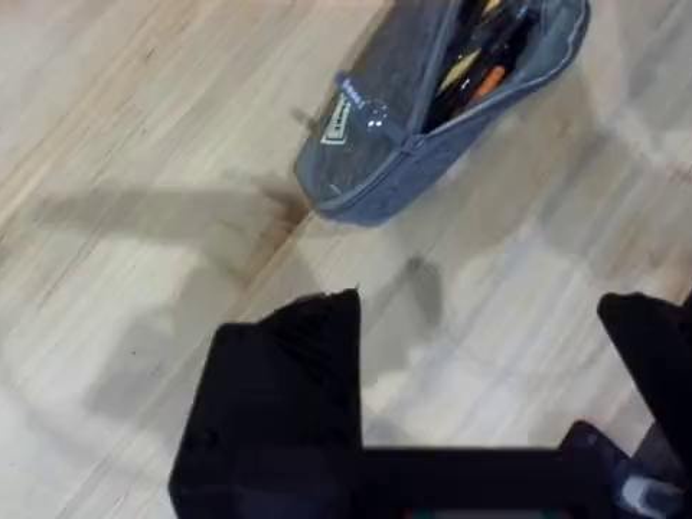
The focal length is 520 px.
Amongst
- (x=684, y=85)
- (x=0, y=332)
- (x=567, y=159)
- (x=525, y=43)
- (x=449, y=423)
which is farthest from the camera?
(x=684, y=85)

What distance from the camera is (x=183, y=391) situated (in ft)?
1.169

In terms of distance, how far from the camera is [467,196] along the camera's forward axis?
41.3cm

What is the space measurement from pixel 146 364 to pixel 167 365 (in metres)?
0.014

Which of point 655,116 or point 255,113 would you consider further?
point 655,116

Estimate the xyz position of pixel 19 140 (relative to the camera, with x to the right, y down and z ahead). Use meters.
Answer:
(-0.201, -0.073, 0.331)

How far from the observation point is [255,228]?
369 mm

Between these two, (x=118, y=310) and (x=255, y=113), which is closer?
(x=118, y=310)

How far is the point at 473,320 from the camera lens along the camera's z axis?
1.360 feet

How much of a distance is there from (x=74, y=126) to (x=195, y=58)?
89 millimetres

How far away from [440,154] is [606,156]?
8.31 inches

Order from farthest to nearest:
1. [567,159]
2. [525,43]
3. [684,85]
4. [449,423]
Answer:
[684,85] > [567,159] > [449,423] > [525,43]

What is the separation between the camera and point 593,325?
445 mm

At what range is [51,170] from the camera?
1.100 ft

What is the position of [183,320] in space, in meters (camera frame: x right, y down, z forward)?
(-0.109, 0.041, 0.356)

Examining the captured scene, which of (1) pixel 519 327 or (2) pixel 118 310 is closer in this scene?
(2) pixel 118 310

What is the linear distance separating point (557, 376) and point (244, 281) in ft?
0.887

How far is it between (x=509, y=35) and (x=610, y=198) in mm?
173

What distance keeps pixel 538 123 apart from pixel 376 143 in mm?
189

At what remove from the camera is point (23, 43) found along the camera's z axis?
0.331 meters

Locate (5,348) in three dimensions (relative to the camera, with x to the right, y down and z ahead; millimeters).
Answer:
(-209, 55, 329)

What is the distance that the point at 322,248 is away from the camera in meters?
0.382

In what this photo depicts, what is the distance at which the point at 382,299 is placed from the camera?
1.293 ft
